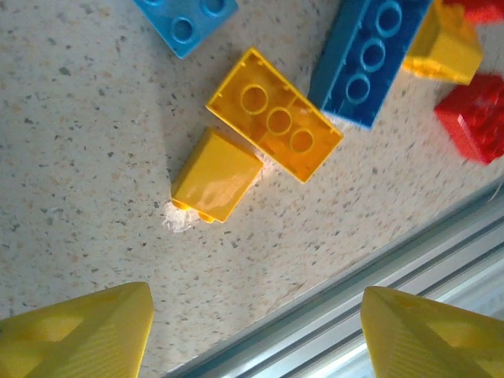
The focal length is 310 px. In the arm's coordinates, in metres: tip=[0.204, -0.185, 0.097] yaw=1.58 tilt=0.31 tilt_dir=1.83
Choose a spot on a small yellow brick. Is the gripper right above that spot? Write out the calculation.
Small yellow brick: at (216, 176)
Spot straight below the gripper: (215, 203)
Offset right in the image ~ 0.001 m
Offset up in the image ~ 0.015 m
Image right, in the arm's axes = (cos(yaw), sin(yaw)) = (cos(1.58), sin(1.58)) = (-0.009, 1.000)
Image up, in the arm's axes = (-sin(yaw), cos(yaw)) = (-1.000, -0.009)
Move = offset right * image right + offset up * image up = 0.001 * (-0.009, 1.000) + 0.015 * (-1.000, -0.009) = (-0.015, 0.001) m
Goal = tip + move = (0.204, -0.185) + (-0.015, 0.001) = (0.189, -0.184) m
Length of the move = sqrt((-0.015)**2 + 0.001**2) = 0.015 m
Lined up (within 0.02 m)? 0.015 < 0.02, so yes
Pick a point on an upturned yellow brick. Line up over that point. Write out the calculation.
Upturned yellow brick: at (275, 114)
Spot straight below the gripper: (215, 203)
Offset right in the image ~ 0.029 m
Offset up in the image ~ 0.044 m
Image right, in the arm's axes = (cos(yaw), sin(yaw)) = (cos(1.58), sin(1.58)) = (-0.009, 1.000)
Image up, in the arm's axes = (-sin(yaw), cos(yaw)) = (-1.000, -0.009)
Move = offset right * image right + offset up * image up = 0.029 * (-0.009, 1.000) + 0.044 * (-1.000, -0.009) = (-0.044, 0.029) m
Goal = tip + move = (0.204, -0.185) + (-0.044, 0.029) = (0.160, -0.156) m
Length of the move = sqrt((-0.044)**2 + 0.029**2) = 0.053 m
Lined up to begin with (within 0.02 m)? 0.053 >= 0.02, so no
